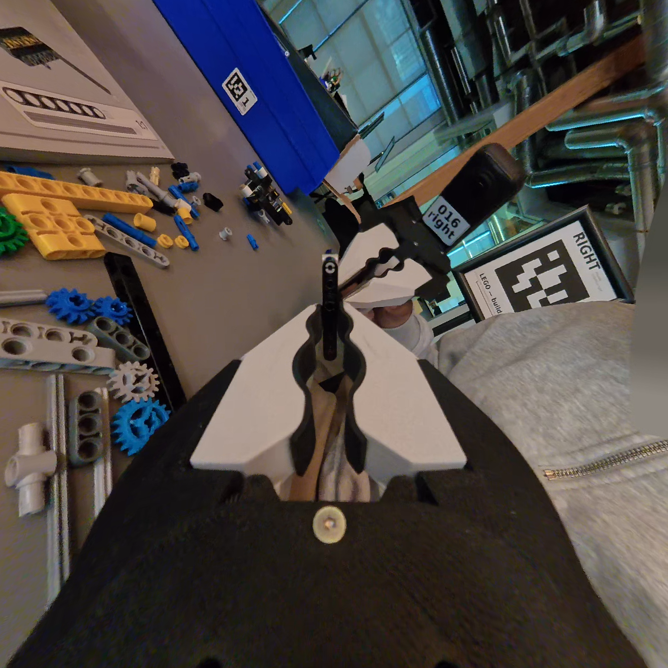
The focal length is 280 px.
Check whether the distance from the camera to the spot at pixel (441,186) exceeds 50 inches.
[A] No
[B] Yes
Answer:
[B]
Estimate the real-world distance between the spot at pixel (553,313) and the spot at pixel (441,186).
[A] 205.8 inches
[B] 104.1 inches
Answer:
[B]
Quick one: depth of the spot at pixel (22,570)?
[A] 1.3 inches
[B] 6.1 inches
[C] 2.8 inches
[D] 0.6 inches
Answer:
[C]
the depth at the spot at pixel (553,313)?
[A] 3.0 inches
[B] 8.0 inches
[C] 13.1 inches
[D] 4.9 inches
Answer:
[C]
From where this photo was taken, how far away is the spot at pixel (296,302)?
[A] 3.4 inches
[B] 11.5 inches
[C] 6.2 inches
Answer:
[B]
